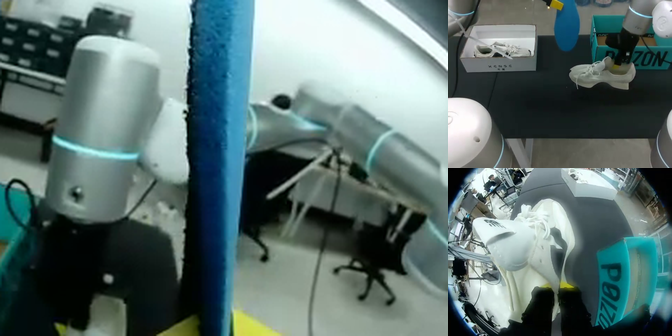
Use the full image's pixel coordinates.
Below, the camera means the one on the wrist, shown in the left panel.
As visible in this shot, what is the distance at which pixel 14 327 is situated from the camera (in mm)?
503

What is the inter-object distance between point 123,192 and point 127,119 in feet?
0.260

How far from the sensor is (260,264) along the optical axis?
261.6cm

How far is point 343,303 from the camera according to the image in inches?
98.66

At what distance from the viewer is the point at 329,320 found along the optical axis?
2.211 metres

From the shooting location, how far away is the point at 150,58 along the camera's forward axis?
32.7cm

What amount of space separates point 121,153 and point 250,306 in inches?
78.26

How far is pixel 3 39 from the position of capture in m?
2.259

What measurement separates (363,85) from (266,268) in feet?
7.374

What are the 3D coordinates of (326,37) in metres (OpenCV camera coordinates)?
(1.037, -1.336, 3.182)

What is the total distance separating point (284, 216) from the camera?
3623 mm

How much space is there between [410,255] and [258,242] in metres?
2.384

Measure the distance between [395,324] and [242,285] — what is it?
4.843 ft

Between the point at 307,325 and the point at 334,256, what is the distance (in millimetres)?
1319

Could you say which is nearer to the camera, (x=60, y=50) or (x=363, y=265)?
(x=60, y=50)

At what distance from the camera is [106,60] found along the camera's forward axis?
0.989 feet

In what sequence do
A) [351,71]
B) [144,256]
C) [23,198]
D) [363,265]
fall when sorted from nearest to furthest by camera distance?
[23,198] → [144,256] → [363,265] → [351,71]

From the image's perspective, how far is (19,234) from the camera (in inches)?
21.61

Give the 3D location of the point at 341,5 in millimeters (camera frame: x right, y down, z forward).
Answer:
(1199, -1688, 3083)

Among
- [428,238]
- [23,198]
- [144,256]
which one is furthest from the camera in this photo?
[144,256]

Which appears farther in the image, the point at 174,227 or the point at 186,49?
the point at 186,49

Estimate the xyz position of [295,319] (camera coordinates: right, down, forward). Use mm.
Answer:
(489, 1021, 2108)

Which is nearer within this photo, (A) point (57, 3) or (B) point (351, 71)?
(A) point (57, 3)
